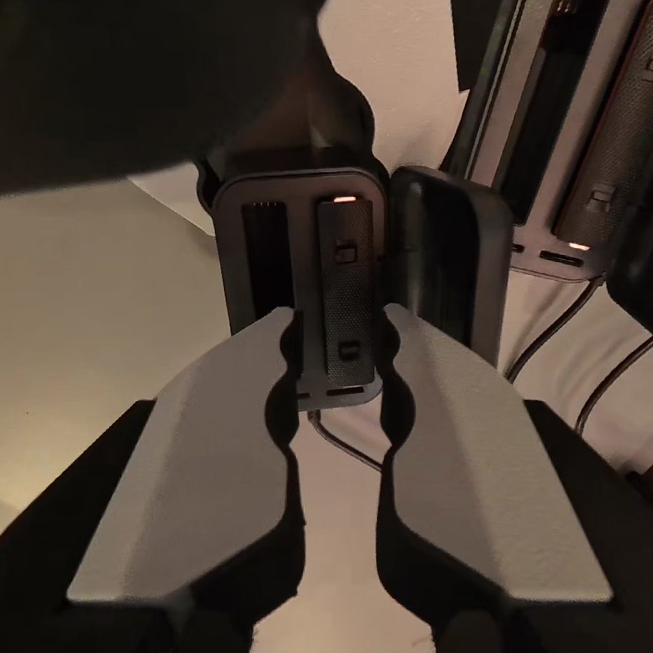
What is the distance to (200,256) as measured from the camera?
0.646ft

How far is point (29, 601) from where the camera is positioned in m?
0.062

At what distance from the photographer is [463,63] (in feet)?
0.374

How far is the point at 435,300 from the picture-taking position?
0.138m

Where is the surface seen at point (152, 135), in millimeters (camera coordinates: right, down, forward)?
(-11, -12, 33)

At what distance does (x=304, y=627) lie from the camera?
296 mm

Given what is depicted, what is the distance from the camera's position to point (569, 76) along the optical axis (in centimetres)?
13.2

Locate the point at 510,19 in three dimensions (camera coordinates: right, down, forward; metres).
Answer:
(0.045, -0.073, 0.125)

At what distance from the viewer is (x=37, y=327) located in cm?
20.8

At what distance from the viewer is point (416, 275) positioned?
0.144 m

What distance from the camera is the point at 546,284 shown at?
0.674 ft
